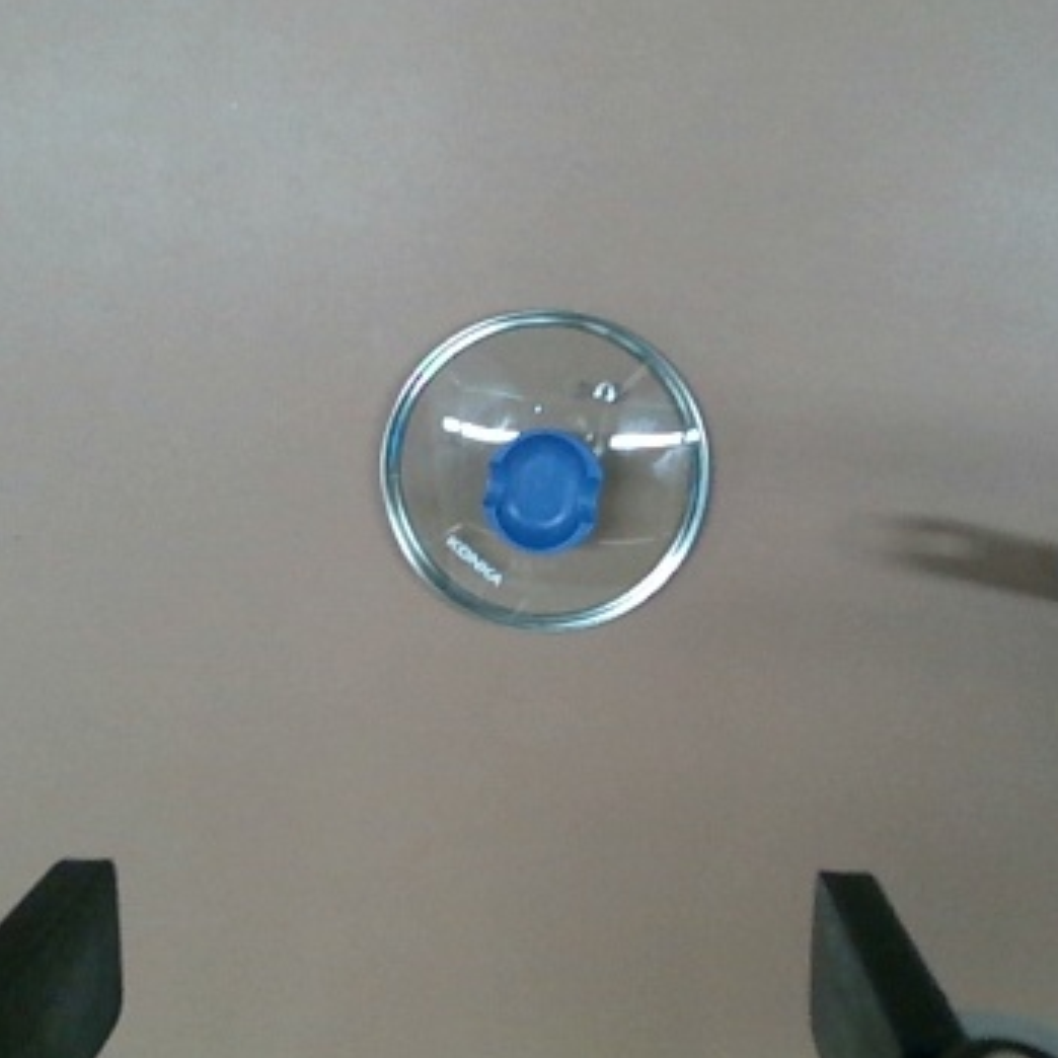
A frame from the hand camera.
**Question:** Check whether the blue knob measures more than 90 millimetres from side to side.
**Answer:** Nope.

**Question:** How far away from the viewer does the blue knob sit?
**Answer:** 574 millimetres.

